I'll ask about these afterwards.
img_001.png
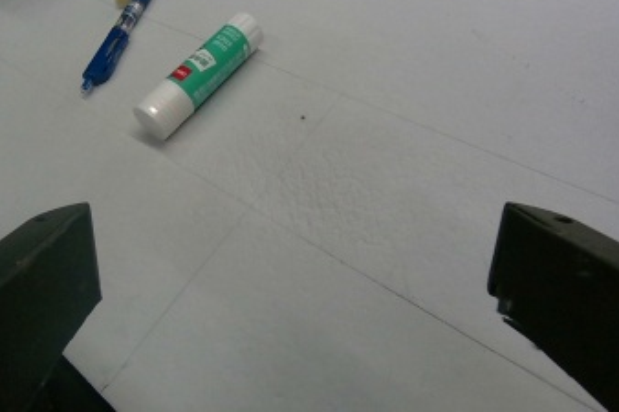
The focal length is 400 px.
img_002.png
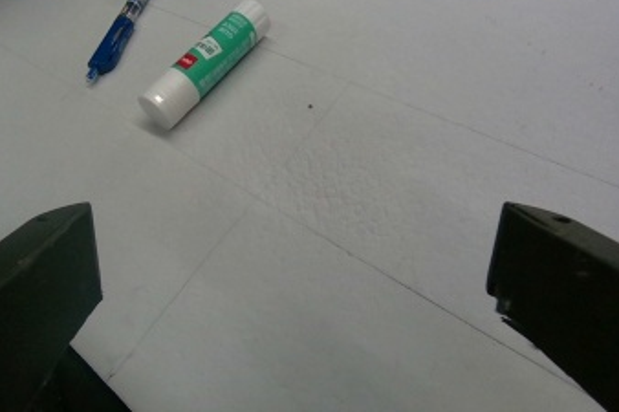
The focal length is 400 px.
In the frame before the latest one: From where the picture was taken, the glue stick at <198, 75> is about 23 centimetres away.
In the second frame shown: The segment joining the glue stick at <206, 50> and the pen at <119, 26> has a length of 9 centimetres.
